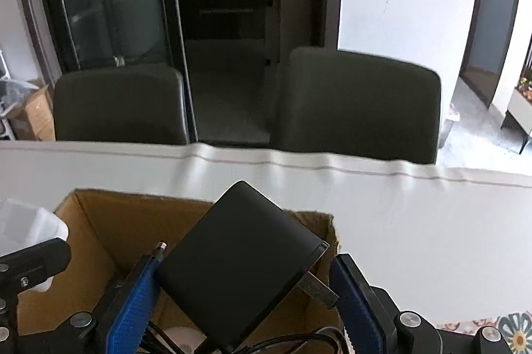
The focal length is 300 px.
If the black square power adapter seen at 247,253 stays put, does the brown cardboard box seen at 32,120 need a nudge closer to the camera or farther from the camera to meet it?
closer

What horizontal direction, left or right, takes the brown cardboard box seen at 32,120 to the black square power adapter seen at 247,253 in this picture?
right

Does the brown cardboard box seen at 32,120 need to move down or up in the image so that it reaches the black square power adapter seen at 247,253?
down

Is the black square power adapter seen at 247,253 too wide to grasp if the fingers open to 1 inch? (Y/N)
Y

